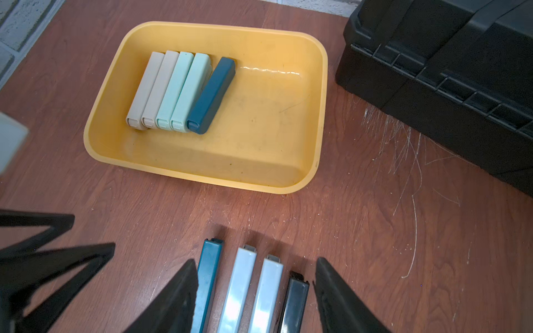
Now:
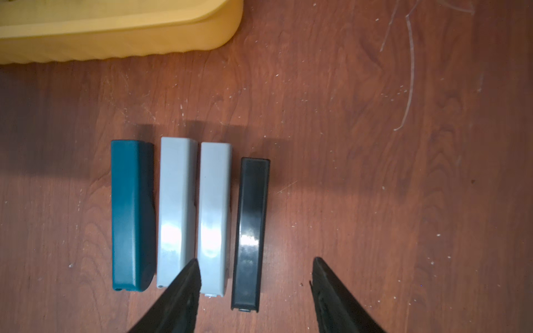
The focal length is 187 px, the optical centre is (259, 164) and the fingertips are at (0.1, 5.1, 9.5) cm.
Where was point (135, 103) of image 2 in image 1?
[218, 209]
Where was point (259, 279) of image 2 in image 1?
out of view
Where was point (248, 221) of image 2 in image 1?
[288, 325]
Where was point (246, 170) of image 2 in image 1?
[291, 288]
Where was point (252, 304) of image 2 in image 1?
out of view
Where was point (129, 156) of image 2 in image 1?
[213, 253]
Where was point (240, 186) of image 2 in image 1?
[285, 296]
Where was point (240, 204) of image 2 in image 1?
[284, 310]
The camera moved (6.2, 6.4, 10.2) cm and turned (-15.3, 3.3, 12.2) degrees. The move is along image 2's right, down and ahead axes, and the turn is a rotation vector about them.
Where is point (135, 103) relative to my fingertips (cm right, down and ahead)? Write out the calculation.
Match in image 1: (218, 209)
Lens distortion: small
Corrected for the turn = (218, 209) rotated by (15.3, -3.3, -12.2) degrees = (213, 167)
Shift in x = 213 - 135 = 78 px
Pixels from centre = 213 - 259 = -46 px
Depth = (focal length * move right - pixels from centre * move ahead) / shift = (187 * 6.2 - (-46) * 10.2) / 78 = (1159.4 - (-469.2)) / 78 = 1628.6 / 78 = 20.9 cm
Right of the camera: about -13.9 cm
Down from the camera: about -6.3 cm
Offset = (right, down, depth) - fingertips = (-13.9, -6.3, 20.9) - (0.1, 5.1, 9.5) = (-14.0, -11.4, 11.4) cm
Would the fingertips close on that exact spot? no
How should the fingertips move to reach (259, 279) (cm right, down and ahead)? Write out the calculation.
Match in image 1: out of view, so can't triangulate
Estimated depth: about 17.1 cm
Right of the camera: about 0.0 cm
Down from the camera: about 9.9 cm
Offset = (right, down, depth) - fingertips = (0.0, 9.9, 17.1) - (0.1, 5.1, 9.5) = (-0.1, 4.8, 7.6) cm
Would the fingertips close on that exact spot? no
